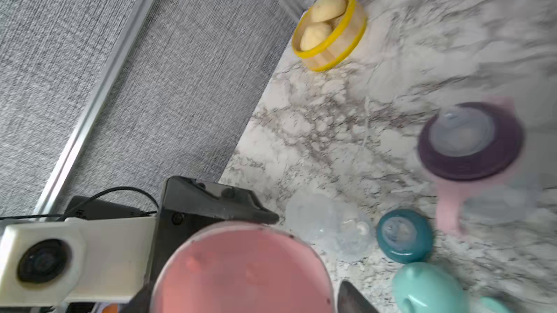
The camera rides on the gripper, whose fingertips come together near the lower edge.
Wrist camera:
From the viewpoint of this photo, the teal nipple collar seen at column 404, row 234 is 308 mm away.
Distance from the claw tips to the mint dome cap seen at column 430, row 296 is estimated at 260 mm.
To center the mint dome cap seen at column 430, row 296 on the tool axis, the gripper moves 193 mm to the right and 141 mm down.
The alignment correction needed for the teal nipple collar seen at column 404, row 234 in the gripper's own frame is 203 mm to the right and 127 mm down.
